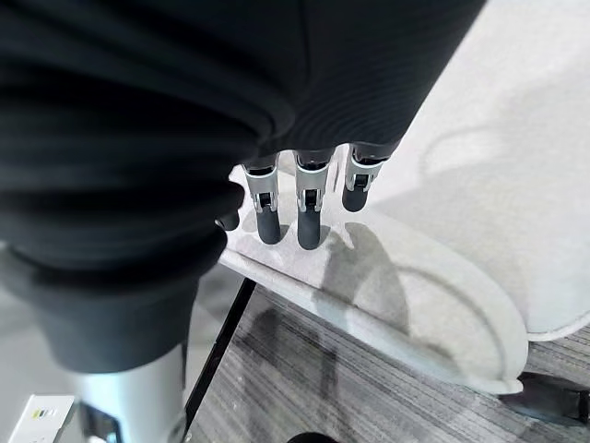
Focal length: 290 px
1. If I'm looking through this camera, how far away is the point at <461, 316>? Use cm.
16.9
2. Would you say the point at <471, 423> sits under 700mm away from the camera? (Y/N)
Y
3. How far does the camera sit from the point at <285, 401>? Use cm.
66.7
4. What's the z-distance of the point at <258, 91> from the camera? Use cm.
6.5
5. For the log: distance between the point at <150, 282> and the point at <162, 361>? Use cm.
2.9
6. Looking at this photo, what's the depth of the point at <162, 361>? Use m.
0.070
